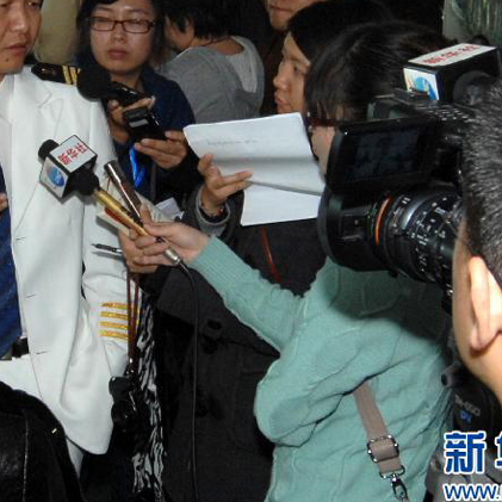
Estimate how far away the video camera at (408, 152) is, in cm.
123.3
